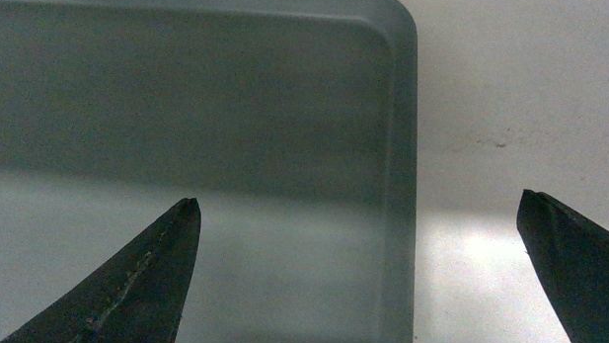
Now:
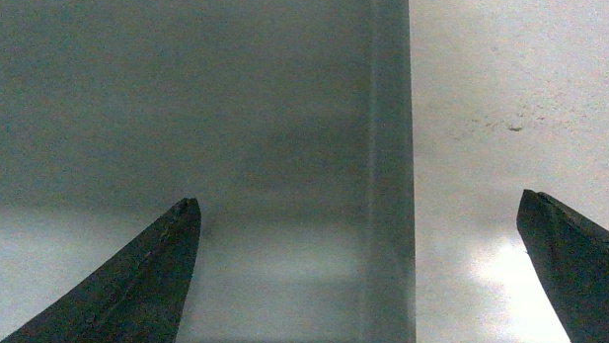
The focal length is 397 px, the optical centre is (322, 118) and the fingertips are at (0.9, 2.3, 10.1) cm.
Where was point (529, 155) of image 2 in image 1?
[512, 166]
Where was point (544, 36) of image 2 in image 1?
[526, 77]
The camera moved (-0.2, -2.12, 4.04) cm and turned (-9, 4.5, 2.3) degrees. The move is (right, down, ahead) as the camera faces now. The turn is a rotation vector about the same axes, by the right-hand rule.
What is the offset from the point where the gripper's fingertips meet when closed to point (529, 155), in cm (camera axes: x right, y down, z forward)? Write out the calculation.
Match in image 1: (512, 166)
Lens distortion: small
Without the rotation = (512, 166) rotated by (9, -4.5, -2.3) degrees = (475, 96)
Parallax in y = 96 - 155 = -59 px
Pixels from centre = 96 - 118 = -22 px
Depth = (focal length * move down - pixels from centre * move ahead) / parallax = (397 * (-2.12) - (-22) * 4.04) / (-59) = (-841.64 - (-88.88)) / (-59) = -752.76 / (-59) = 12.8 cm
Right of the camera = (x - centre x) * depth / focal length = (529 - 322) * 12.8 / 397 = 6.7 cm
Down from the camera = (y - centre y) * depth / focal length = (155 - 118) * 12.8 / 397 = 1.2 cm
From the fingertips = (right, down, depth) - fingertips = (6.7, 1.2, 12.8) - (0.9, 2.3, 10.1) = (5.8, -1.1, 2.7) cm
Between the fingers? no
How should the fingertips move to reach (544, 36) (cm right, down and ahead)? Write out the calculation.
Match in image 1: (526, 77)
Lens distortion: small
Without the rotation = (526, 77) rotated by (9, -4.5, -2.3) degrees = (490, 7)
Parallax in x = 490 - 544 = -54 px
Pixels from centre = 490 - 322 = 168 px
Depth = (focal length * move right - pixels from centre * move ahead) / parallax = (397 * (-0.2) - 168 * 4.04) / (-54) = (-79.4 - 678.72) / (-54) = -758.12 / (-54) = 14.0 cm
Right of the camera = (x - centre x) * depth / focal length = (544 - 322) * 14.0 / 397 = 7.8 cm
Down from the camera = (y - centre y) * depth / focal length = (36 - 118) * 14.0 / 397 = -2.9 cm
From the fingertips = (right, down, depth) - fingertips = (7.8, -2.9, 14.0) - (0.9, 2.3, 10.1) = (6.9, -5.2, 3.9) cm
Between the fingers? no
